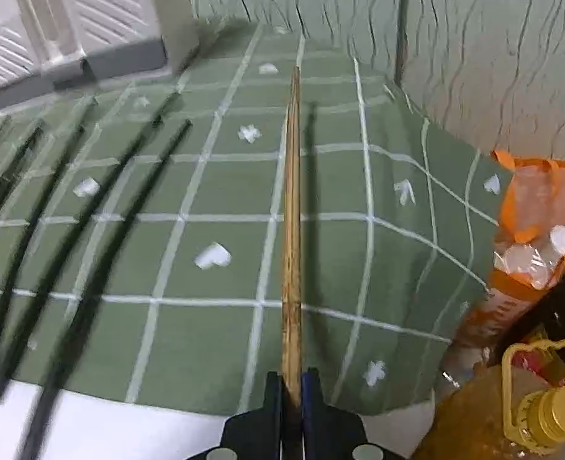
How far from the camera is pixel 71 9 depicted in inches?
10.01

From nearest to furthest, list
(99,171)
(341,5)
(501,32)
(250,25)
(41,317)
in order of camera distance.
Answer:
(41,317) → (99,171) → (250,25) → (501,32) → (341,5)

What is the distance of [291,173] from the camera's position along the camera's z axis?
0.19 metres

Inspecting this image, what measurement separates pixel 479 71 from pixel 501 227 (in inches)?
9.63

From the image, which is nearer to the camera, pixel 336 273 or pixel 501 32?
pixel 336 273

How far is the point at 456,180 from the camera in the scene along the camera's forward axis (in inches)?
9.58

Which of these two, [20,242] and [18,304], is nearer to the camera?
[18,304]

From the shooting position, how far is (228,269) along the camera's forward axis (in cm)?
17.3

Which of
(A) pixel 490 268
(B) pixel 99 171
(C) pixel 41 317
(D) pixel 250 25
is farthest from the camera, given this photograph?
(D) pixel 250 25

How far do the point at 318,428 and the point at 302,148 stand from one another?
0.554 feet

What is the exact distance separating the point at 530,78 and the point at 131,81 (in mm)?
541

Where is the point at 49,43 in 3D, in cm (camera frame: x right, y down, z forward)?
(-21.5, -18.5, 28.1)

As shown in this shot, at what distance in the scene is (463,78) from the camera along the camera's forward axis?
0.52 meters

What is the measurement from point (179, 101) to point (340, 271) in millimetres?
195

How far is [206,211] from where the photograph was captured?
0.651 feet

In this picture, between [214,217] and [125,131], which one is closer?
[214,217]

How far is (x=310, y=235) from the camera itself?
182 millimetres

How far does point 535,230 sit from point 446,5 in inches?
13.84

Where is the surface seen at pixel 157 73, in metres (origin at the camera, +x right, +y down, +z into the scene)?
(-0.110, -0.143, 0.310)

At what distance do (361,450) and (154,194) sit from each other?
178mm

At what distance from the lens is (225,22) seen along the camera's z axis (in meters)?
0.41

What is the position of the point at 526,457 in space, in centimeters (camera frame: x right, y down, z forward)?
(21.8, 18.9, 23.9)

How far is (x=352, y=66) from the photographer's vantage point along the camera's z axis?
30.0 cm
